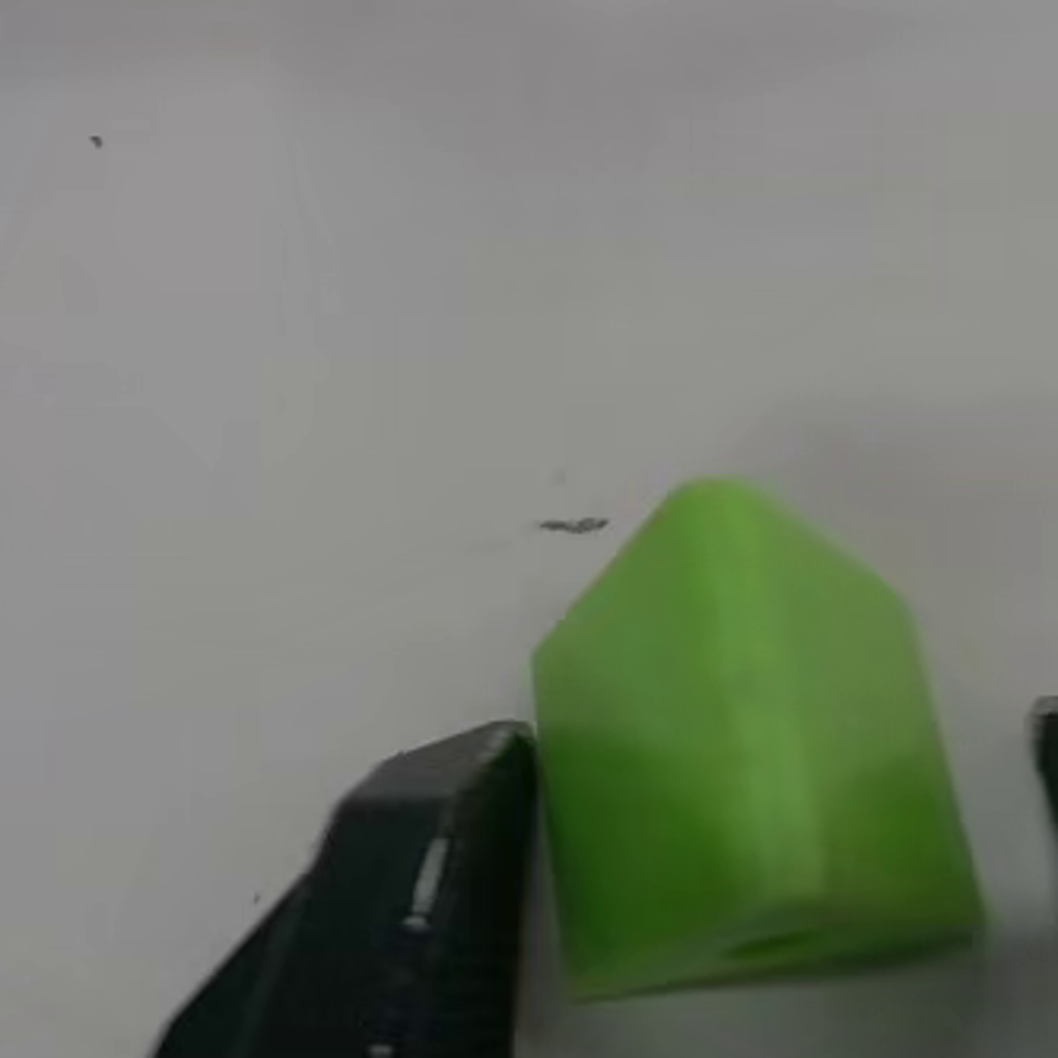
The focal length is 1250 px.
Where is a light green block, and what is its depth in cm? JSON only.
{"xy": [748, 789], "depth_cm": 7.5}
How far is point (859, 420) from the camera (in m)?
0.111
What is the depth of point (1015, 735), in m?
0.100
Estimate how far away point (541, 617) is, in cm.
10.7
